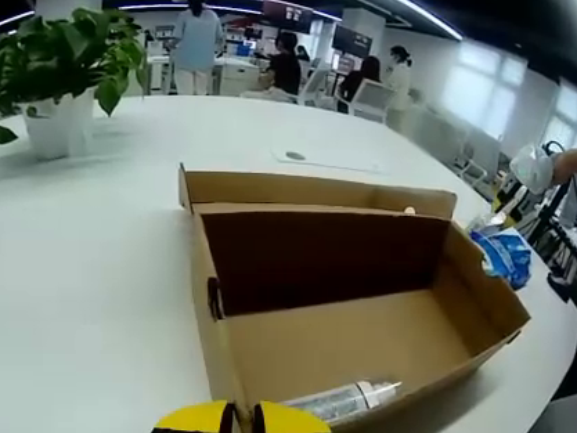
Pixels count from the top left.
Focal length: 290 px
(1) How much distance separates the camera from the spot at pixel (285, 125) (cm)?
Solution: 79.8 centimetres
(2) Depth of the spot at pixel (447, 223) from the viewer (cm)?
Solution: 31.3 centimetres
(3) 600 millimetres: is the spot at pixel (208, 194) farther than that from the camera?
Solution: no
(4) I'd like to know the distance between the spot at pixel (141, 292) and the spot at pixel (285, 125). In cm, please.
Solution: 66.5 centimetres
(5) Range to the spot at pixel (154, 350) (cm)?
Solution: 19.0 centimetres
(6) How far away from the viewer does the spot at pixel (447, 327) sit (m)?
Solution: 0.288 metres
